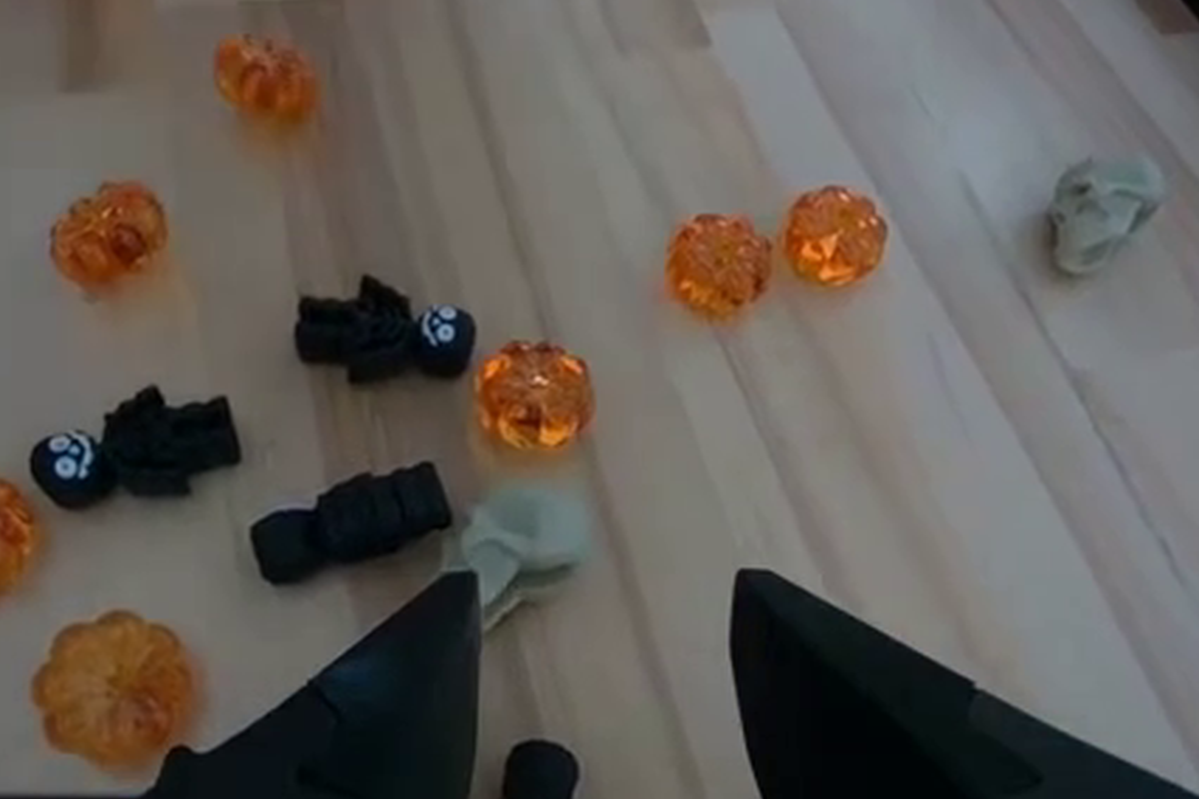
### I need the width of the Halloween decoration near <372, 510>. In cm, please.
1.4

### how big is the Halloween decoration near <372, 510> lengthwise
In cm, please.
3.4

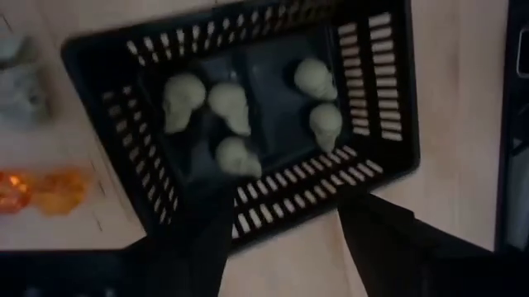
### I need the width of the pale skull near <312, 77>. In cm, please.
2.0

